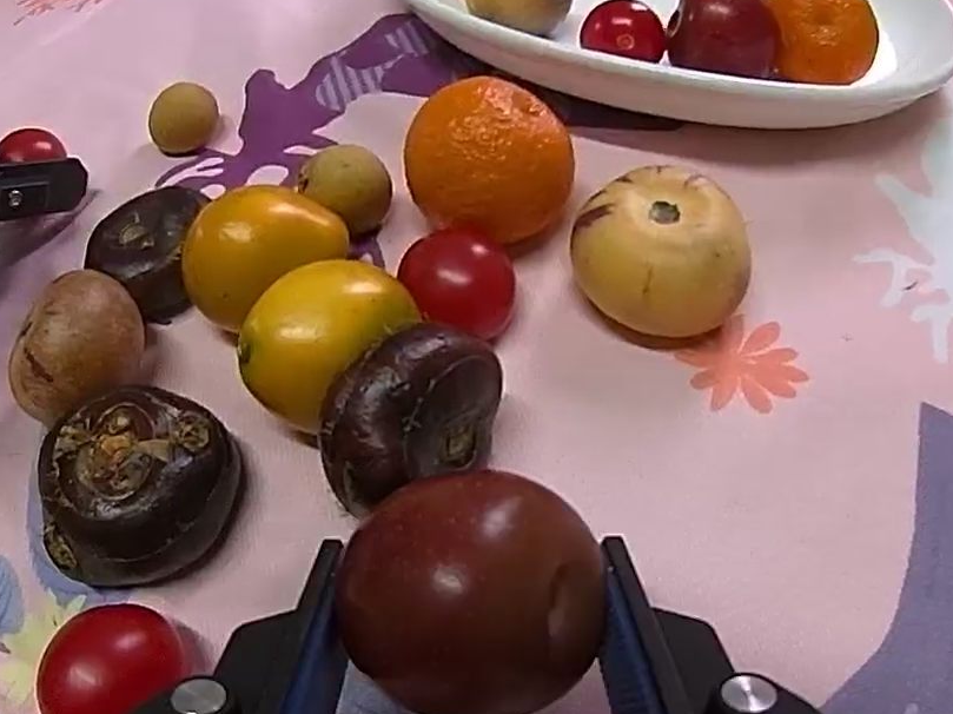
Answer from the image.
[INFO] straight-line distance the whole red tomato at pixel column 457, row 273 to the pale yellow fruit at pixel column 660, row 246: 4.8 cm
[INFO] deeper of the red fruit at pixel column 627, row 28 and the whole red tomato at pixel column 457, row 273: the red fruit
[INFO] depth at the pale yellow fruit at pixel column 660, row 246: 16.2 cm
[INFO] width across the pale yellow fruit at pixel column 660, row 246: 4.4 cm
